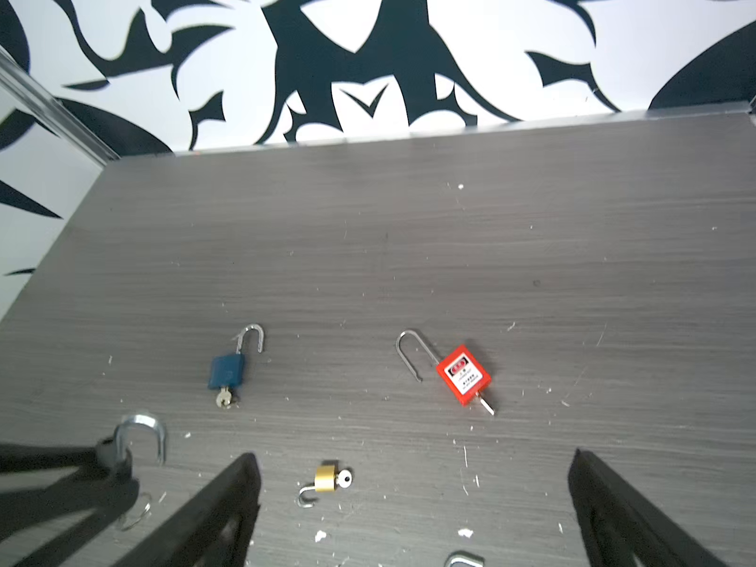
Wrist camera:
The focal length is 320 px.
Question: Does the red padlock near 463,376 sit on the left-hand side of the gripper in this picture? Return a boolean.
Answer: false

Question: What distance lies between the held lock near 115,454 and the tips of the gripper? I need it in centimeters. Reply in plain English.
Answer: Measured from the fingertips, the held lock near 115,454 is 20.8 centimeters away.

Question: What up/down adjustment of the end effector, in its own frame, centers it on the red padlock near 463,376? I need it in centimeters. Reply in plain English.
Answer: The TCP, moving up or down in the gripper frame to center on the red padlock near 463,376, needs to go 13.5 centimeters down.

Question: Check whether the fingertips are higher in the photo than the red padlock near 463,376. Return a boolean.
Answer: False.

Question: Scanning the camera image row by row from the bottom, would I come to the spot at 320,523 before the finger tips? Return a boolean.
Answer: True.

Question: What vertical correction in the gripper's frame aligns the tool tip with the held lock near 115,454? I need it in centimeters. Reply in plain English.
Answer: In the end effector's frame, the vertical correction needed to align with the held lock near 115,454 is 8.2 centimeters down.

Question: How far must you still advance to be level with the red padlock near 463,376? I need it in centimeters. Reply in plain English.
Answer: In the pointing direction, the distance still to close between the jaws and the red padlock near 463,376 is 18.9 centimeters.

